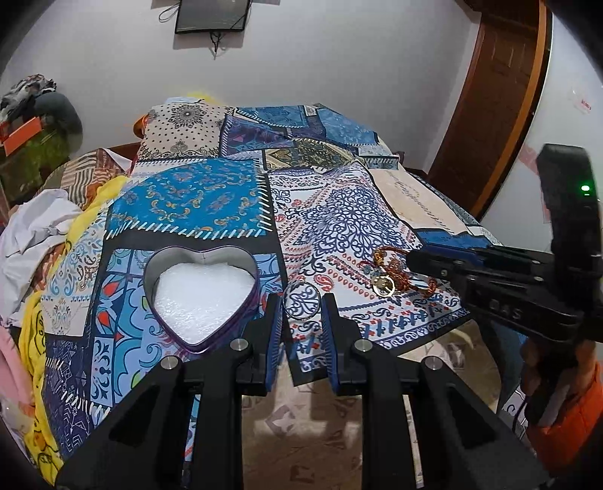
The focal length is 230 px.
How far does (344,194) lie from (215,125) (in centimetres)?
46.7

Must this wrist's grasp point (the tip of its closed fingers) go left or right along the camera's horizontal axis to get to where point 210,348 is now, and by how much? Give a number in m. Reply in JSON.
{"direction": "left", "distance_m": 0.064}

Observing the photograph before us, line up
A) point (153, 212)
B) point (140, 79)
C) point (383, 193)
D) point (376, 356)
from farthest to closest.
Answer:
point (140, 79) > point (383, 193) > point (153, 212) > point (376, 356)

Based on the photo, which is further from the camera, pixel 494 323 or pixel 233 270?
pixel 233 270

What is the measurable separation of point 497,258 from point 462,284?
2.79 inches

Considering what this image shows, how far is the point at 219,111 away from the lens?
1.849ft

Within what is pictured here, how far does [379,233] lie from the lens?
23.5 cm

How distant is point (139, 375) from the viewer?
0.409ft

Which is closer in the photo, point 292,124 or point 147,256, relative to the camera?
point 147,256

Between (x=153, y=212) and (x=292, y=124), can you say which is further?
(x=292, y=124)

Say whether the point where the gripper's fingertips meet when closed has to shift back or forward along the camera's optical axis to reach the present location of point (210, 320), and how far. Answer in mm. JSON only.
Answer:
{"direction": "forward", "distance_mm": 25}

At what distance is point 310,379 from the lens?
0.388 ft

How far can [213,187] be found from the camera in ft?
0.99

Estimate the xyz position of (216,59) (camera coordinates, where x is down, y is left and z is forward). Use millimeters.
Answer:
(-1077, 502, 968)

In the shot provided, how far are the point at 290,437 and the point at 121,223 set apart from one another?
0.28 metres

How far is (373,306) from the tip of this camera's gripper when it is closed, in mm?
70

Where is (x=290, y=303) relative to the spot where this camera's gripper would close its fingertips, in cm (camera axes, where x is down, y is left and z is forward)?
(1.0, 0.9, 4.0)

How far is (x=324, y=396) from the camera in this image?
0.11 meters

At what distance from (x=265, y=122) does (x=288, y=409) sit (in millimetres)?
759

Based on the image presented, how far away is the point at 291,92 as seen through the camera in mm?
1281

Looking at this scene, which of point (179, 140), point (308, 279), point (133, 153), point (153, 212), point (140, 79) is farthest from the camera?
point (140, 79)

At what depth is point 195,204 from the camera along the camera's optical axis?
0.28 metres

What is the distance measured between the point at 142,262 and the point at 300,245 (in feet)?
0.56

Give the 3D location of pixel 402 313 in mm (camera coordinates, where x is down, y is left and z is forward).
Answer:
(54, -78, 163)

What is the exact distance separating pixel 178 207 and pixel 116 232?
89mm

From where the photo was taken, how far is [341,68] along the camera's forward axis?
1.22 meters

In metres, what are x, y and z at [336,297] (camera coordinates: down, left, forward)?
(0.043, -0.026, 0.177)
